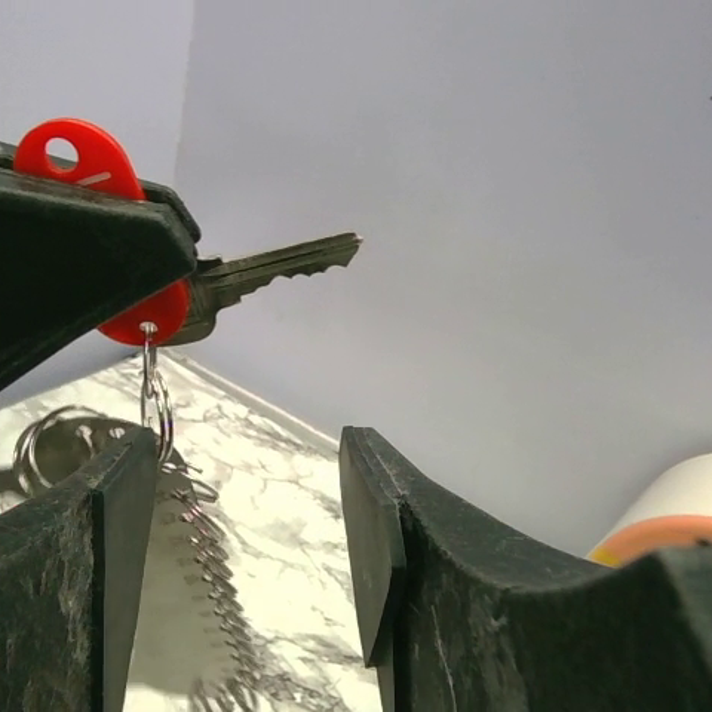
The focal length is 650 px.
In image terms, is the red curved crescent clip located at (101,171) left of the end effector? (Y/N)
Y

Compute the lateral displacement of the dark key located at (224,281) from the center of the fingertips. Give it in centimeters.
Left by 0.4 cm

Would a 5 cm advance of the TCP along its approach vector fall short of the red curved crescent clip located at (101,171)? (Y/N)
N

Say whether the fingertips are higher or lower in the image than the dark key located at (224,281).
Lower

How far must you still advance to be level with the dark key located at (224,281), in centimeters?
Approx. 1.7 cm

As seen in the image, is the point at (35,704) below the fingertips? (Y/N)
Y

